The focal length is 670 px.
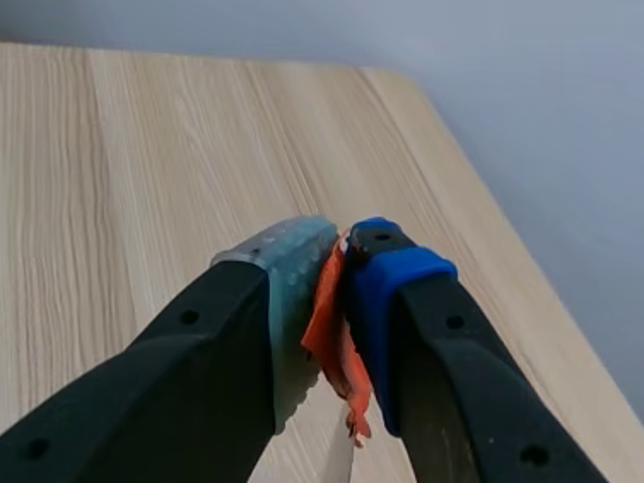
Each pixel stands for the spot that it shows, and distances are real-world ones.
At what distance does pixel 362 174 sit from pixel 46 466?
0.64m

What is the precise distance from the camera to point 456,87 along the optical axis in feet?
2.83

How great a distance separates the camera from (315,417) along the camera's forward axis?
0.49 m

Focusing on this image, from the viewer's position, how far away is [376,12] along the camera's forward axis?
32.51 inches

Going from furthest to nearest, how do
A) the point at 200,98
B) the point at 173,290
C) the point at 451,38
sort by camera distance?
the point at 451,38 > the point at 200,98 > the point at 173,290

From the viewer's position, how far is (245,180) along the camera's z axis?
64.6 centimetres

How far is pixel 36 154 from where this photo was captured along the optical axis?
1.969 feet

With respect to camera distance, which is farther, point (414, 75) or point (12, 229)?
point (414, 75)

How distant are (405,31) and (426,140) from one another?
0.528 ft

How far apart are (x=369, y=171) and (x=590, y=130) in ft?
1.14

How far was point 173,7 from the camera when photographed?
0.89 meters

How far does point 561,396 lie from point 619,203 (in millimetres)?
453

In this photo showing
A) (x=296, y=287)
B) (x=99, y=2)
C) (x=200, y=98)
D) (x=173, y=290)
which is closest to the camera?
(x=296, y=287)

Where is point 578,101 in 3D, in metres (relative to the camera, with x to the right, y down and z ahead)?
(0.331, -0.181, 0.829)

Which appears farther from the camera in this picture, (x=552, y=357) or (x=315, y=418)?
(x=552, y=357)

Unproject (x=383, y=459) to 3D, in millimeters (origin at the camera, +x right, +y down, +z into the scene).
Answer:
(45, 157, 481)

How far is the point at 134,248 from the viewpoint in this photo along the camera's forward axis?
21.96 inches

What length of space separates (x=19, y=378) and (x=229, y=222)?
0.21 meters

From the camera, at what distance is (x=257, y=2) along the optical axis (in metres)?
0.86

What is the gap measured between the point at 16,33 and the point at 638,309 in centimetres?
101.8

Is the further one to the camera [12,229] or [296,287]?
[12,229]

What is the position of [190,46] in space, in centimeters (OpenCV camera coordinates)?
(-17.6, -26.4, 92.5)

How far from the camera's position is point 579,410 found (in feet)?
1.81
